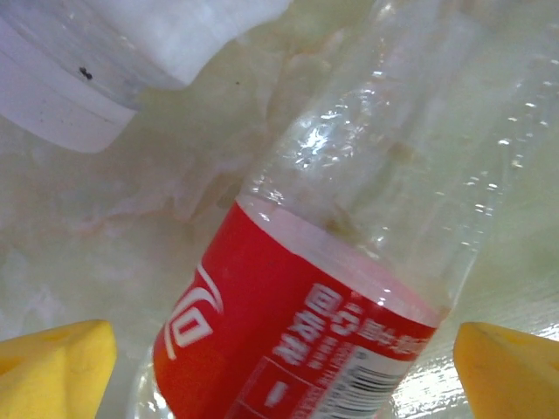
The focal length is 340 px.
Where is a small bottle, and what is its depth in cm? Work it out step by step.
Pixel: (371, 218)
Opposite edges: (261, 163), (465, 280)
Size in pixels = √((465 - 261)² + (280 - 163)²) = 235 px
True size ≈ 8.6 cm
Distance = focal length × true size / size in pixels = 340 × 8.6 / 235 = 12.4 cm
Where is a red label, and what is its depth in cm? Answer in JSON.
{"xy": [258, 340], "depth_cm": 6.3}
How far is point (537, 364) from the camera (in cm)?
6.8
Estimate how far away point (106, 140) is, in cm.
9.5
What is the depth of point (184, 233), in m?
0.129
